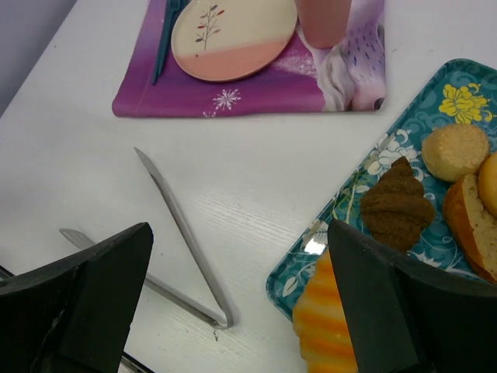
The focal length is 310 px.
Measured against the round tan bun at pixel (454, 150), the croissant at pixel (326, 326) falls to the left in the image.
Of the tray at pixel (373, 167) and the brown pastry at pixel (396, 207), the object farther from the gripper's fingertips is the tray.
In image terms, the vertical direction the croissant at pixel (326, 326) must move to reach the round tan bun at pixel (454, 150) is up.
